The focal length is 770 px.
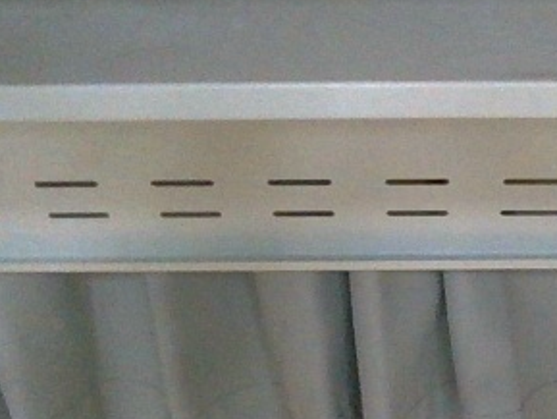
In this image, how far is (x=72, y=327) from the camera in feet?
2.498

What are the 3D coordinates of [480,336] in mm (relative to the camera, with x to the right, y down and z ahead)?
(186, 117, 683)

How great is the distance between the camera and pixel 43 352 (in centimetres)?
73.9

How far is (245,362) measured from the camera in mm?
758

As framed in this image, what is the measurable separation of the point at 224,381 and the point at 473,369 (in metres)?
0.245

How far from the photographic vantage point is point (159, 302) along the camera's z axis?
0.717 m

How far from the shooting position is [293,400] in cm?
72.0

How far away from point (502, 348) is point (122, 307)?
1.203ft

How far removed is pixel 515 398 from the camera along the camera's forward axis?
0.690 m

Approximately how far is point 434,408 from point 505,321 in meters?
0.114

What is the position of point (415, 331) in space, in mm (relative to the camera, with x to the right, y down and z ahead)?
(125, 111, 687)

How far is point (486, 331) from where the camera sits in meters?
0.683

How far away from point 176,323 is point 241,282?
0.071 meters

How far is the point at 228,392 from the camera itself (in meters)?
0.770

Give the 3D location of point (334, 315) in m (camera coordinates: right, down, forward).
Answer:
(0.051, 0.096, 0.689)

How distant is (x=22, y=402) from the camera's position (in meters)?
0.732
